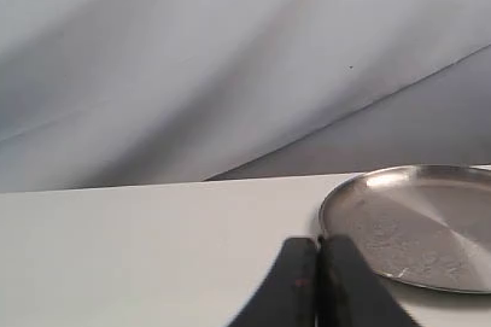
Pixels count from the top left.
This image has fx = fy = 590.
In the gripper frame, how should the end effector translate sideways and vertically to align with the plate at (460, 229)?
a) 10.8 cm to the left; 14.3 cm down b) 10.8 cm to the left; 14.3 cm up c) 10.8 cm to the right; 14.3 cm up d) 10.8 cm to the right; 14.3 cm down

d

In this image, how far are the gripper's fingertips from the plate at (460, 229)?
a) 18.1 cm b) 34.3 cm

b

